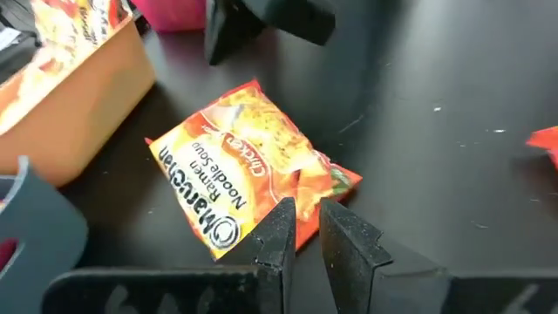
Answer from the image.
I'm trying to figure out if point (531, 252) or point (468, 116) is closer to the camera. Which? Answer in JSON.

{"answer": "point (531, 252)"}

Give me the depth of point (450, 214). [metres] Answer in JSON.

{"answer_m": 0.188}

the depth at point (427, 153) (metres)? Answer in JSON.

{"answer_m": 0.219}

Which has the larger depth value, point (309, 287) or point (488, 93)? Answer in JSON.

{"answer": "point (488, 93)"}

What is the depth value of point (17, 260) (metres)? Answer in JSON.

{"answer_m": 0.165}

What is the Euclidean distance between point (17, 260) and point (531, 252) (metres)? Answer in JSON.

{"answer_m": 0.304}

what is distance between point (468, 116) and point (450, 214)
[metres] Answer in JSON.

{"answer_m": 0.095}

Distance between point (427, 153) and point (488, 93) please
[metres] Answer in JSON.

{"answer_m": 0.087}

